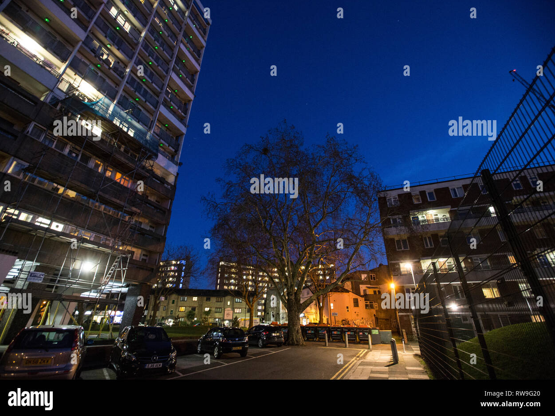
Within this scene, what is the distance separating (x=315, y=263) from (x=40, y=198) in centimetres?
2434

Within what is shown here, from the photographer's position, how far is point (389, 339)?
21.0m

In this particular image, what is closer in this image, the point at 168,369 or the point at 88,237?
the point at 168,369

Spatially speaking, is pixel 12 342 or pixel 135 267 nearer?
pixel 12 342

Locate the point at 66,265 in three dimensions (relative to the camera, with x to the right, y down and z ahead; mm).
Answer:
(-16683, 4578, 18470)

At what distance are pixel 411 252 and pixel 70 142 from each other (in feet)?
125

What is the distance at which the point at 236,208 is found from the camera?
19.8 meters

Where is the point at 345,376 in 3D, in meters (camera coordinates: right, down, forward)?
(2.29, 5.69, 8.03)

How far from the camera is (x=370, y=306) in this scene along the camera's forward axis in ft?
138

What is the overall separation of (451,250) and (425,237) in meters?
29.9

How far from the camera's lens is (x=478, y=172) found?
3.47m

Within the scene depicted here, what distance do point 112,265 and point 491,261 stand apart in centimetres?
2199

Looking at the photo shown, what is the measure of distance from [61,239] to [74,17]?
23262mm

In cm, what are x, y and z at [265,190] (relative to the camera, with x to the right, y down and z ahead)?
(-106, -155, 2037)

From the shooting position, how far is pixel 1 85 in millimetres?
16437

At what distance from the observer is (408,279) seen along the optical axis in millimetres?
28412

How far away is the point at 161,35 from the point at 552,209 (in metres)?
49.8

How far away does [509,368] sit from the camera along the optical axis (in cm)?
391

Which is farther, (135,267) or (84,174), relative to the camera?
(135,267)

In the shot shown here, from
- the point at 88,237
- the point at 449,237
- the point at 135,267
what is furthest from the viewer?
the point at 135,267

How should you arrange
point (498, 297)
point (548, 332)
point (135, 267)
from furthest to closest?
1. point (135, 267)
2. point (498, 297)
3. point (548, 332)

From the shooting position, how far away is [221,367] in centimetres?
957

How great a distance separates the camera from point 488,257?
3.02 metres
